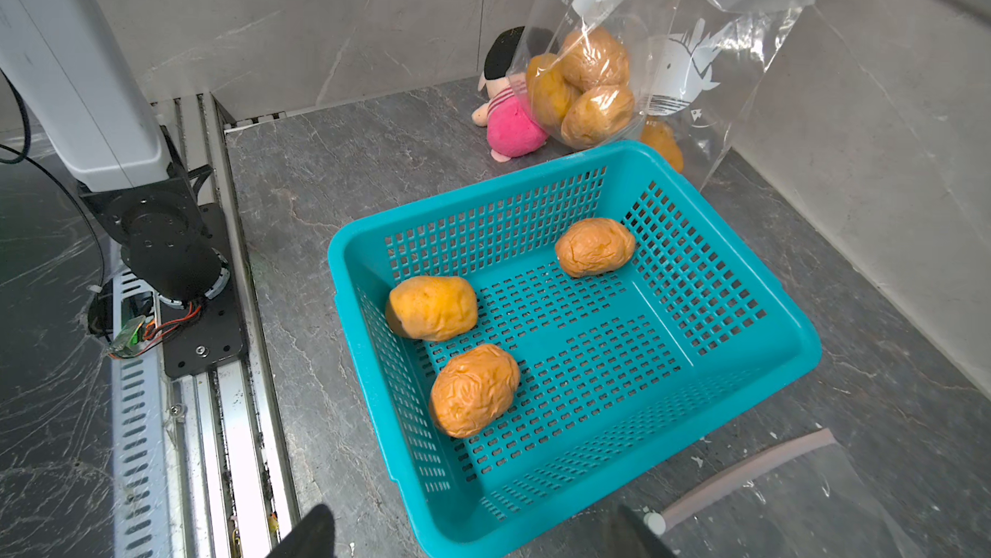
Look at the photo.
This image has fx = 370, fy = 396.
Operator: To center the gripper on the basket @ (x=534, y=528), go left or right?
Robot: Pretty sure it's right.
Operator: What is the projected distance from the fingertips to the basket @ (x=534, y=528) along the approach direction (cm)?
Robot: 8.2 cm forward.
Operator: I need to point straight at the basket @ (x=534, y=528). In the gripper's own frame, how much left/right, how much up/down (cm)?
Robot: It's 3.3 cm right and 12.1 cm down.
